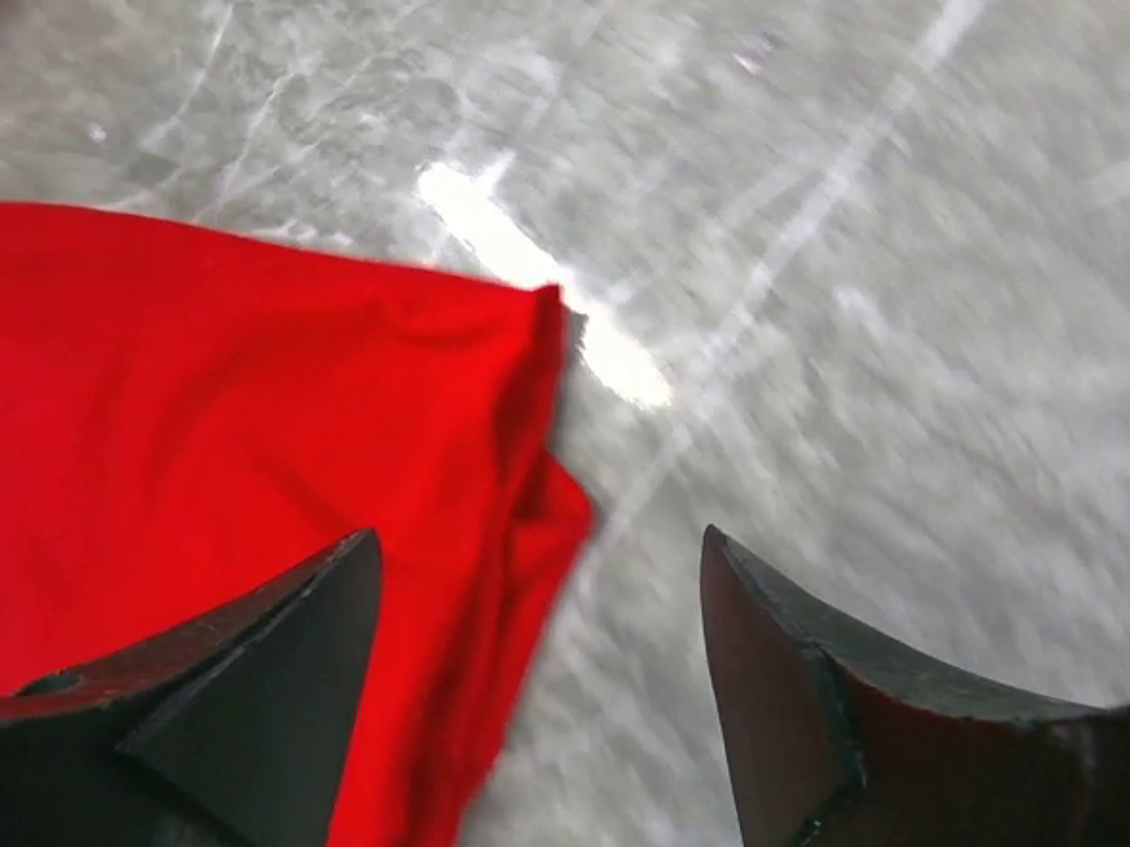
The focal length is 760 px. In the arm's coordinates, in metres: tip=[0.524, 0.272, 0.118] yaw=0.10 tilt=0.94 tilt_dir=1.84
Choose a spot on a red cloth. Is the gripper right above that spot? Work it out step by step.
Red cloth: pixel (176, 406)
Where the gripper would land: (618, 526)
Gap right in the image: about -0.154 m
Gap up in the image: about 0.041 m
Image right, in the arm's axes = (cos(yaw), sin(yaw)) = (cos(0.10), sin(0.10)) = (0.995, 0.100)
Image up, in the arm's axes = (-sin(yaw), cos(yaw)) = (-0.100, 0.995)
Move = gap right * image right + gap up * image up = -0.154 * (0.995, 0.100) + 0.041 * (-0.100, 0.995) = (-0.157, 0.025) m
Goal = tip + move = (0.524, 0.272) + (-0.157, 0.025) = (0.367, 0.297) m
Distance to move = sqrt((-0.157)^2 + 0.025^2) = 0.159 m
Lined up (within 0.02 m)? 0.159 >= 0.02, so no
